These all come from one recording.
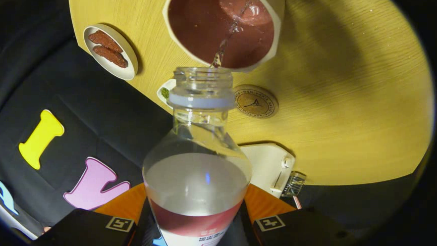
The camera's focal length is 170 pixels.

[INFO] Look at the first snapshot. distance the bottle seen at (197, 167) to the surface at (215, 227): 0.053 metres
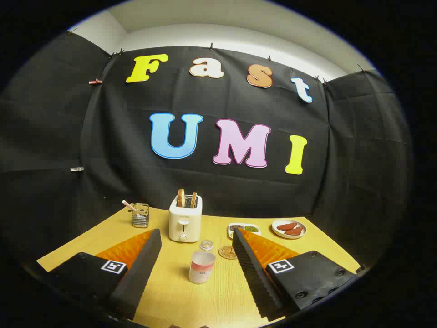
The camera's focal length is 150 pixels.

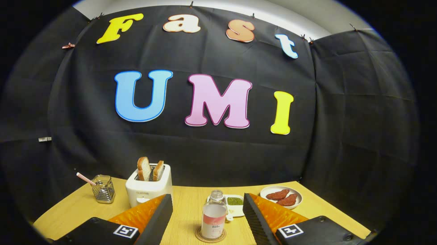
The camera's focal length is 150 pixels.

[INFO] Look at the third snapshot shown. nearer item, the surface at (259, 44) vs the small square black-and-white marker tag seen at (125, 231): the small square black-and-white marker tag seen at (125, 231)
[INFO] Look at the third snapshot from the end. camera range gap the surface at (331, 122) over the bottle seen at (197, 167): 0.175 metres
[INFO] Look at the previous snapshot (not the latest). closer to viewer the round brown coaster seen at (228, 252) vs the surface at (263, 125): the round brown coaster seen at (228, 252)
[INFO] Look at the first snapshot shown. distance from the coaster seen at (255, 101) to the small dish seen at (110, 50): 0.368 metres
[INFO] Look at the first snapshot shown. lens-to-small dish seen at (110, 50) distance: 0.309 metres
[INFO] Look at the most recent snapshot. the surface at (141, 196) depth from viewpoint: 0.301 metres
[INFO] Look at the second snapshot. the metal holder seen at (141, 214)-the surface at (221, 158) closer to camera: the metal holder seen at (141, 214)
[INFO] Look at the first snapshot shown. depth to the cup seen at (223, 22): 0.133 metres
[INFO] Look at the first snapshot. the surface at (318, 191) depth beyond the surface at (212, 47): 0.738 metres
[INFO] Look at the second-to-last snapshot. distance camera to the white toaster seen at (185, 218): 0.479 metres
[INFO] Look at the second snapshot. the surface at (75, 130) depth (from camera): 0.594 metres
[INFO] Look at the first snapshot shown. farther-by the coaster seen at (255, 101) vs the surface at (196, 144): 0.208 metres
